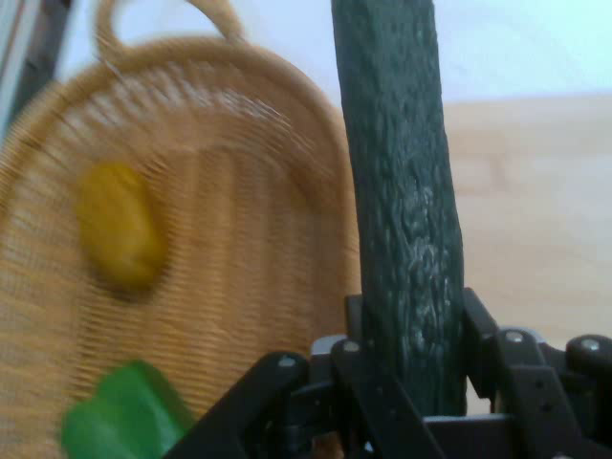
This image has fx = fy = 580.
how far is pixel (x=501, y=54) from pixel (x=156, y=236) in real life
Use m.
About 0.273 m.
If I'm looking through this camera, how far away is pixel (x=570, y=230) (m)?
About 0.361 m.
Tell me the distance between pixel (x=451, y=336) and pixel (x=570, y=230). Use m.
About 0.239 m.
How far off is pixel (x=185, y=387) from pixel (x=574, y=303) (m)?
About 0.247 m.
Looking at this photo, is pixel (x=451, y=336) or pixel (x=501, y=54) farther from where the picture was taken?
Pixel (x=501, y=54).
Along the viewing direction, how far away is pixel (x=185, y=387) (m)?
About 0.379 m.
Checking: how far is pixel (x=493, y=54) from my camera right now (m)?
About 0.413 m.
